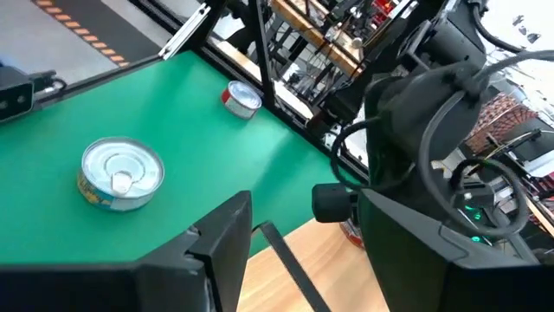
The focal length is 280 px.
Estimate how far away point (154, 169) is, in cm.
34.9
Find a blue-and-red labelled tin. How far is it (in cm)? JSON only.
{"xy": [241, 100], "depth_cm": 58.1}
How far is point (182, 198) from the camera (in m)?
0.38
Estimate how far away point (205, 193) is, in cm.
40.9
